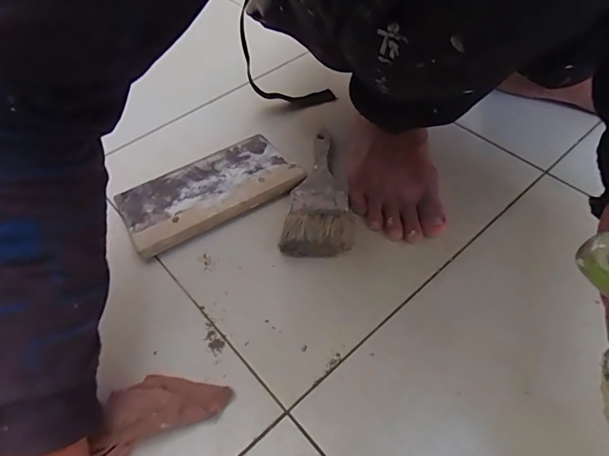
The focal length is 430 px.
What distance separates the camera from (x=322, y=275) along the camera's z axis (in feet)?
1.419

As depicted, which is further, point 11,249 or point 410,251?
point 410,251

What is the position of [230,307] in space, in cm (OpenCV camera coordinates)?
(-7.0, 7.7, 41.8)

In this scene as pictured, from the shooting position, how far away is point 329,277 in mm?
431

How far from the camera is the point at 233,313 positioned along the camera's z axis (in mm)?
414

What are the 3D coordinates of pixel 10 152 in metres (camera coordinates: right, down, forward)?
(-0.181, -0.047, 0.272)

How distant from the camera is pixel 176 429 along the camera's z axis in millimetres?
342

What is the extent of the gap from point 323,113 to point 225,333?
0.360 metres

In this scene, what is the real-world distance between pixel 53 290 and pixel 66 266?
0.018 m

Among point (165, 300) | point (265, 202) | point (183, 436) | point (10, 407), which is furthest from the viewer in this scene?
point (265, 202)

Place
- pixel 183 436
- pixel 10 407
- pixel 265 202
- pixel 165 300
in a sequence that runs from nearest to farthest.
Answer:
pixel 10 407 < pixel 183 436 < pixel 165 300 < pixel 265 202

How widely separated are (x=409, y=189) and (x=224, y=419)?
0.289 meters

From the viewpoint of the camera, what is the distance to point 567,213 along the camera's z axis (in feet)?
1.556

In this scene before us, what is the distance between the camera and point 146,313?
42.5cm

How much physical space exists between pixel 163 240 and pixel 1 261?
182 mm

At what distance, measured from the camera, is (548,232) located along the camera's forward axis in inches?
18.08

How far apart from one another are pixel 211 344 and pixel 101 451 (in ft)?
0.376

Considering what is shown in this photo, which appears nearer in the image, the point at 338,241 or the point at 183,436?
the point at 183,436

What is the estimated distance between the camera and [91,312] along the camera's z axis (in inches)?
12.25

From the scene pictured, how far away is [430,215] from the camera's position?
0.455 metres

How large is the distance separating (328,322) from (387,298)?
6.2 centimetres

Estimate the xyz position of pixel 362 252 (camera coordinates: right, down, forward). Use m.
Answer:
(0.060, 0.025, 0.450)
